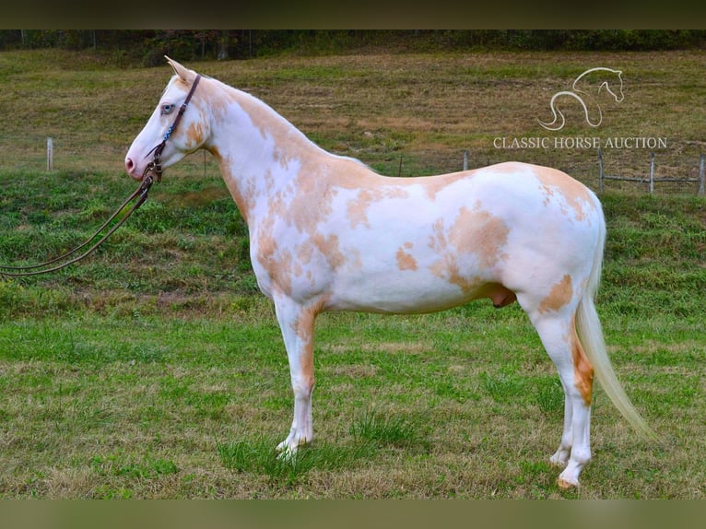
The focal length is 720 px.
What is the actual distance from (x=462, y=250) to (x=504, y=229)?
10.5 inches

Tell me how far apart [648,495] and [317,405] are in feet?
8.71

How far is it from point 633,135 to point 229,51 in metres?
11.2

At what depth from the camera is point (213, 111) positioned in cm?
466

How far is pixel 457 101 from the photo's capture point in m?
20.9

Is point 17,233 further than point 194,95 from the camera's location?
Yes

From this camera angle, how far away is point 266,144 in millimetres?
4754

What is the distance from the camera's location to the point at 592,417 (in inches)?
225

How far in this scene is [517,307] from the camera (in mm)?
10102

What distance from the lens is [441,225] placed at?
4.23 m

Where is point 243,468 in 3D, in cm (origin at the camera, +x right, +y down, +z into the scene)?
(-67, 125, 443)

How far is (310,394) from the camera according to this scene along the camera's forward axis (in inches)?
185

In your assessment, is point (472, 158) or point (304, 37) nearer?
point (472, 158)

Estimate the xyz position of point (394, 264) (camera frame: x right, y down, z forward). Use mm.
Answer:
(250, -3, 4305)

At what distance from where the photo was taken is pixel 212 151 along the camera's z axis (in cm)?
482

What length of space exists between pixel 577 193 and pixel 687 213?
34.7ft

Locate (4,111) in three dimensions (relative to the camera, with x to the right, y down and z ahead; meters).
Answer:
(-9.70, -4.27, 20.08)

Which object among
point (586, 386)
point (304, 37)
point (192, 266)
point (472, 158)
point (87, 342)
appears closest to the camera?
point (586, 386)

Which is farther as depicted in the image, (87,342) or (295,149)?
(87,342)

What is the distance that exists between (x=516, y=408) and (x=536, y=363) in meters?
1.65

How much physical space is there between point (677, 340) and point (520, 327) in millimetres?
1817

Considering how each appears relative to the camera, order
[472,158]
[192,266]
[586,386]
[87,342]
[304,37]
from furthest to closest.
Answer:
[304,37] → [472,158] → [192,266] → [87,342] → [586,386]

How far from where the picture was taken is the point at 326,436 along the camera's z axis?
17.0ft
